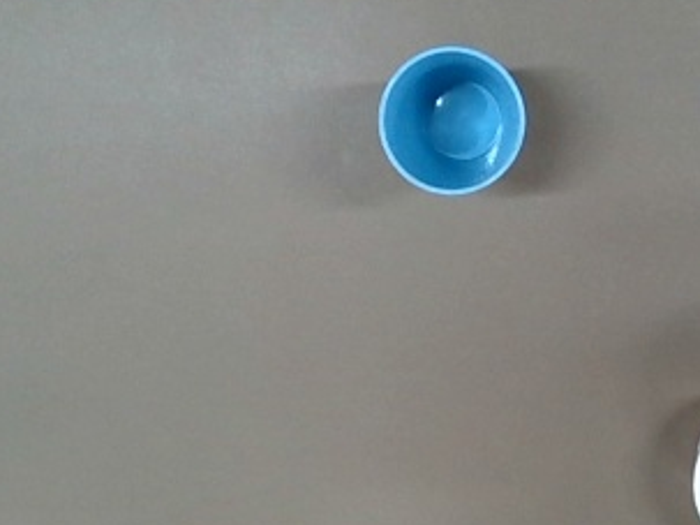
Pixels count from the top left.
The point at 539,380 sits 0.62 metres from the camera.
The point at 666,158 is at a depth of 0.58 metres.
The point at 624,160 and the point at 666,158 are 0.03 metres apart.
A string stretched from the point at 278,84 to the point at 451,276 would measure 0.18 metres.
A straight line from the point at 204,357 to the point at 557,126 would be 0.30 metres long.
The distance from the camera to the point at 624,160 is 0.59 metres.
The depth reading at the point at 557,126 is 0.59 metres.
